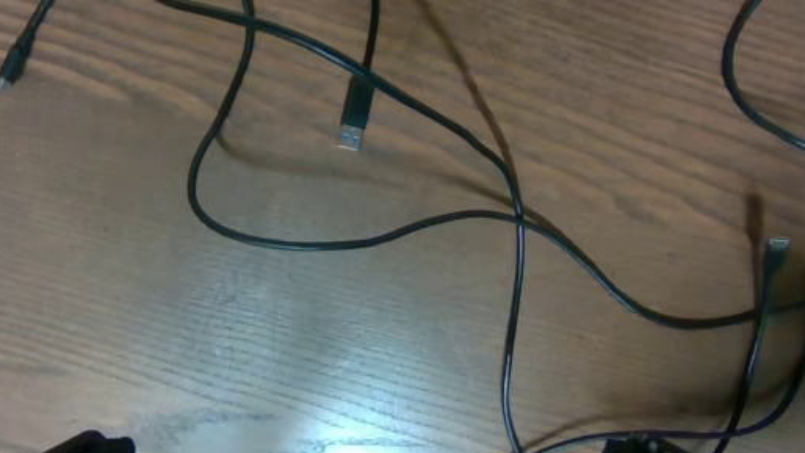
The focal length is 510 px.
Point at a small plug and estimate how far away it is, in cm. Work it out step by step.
Position in the image: (360, 91)
Edges: (348, 147), (363, 80)
Size in the image = sqrt((363 - 348)**2 + (147 - 80)**2) = 69 px
True size ~ 4.0 cm
Distance = focal length * true size / size in the image = 510 * 4.0 / 69 = 29.6 cm
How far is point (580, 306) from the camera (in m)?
0.332
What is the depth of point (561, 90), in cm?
30.1
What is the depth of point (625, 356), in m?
0.339
